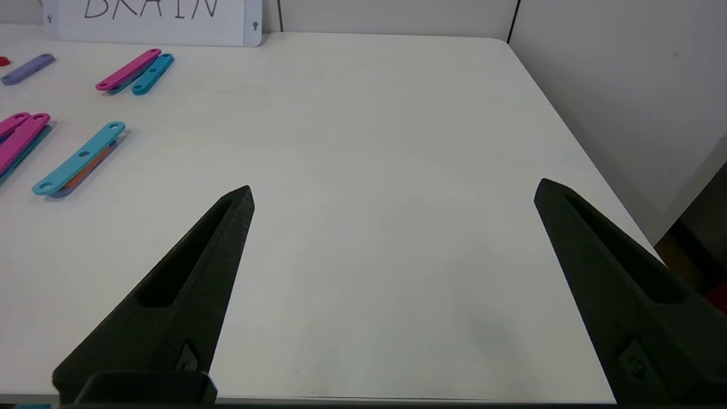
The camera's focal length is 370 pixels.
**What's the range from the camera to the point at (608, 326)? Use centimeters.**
approximately 8.9cm

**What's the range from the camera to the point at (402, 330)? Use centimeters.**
approximately 23.3cm

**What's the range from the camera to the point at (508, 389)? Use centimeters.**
approximately 20.6cm

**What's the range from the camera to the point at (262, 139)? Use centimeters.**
approximately 39.6cm

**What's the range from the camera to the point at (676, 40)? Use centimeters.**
approximately 36.9cm

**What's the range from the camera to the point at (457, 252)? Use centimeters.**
approximately 28.3cm

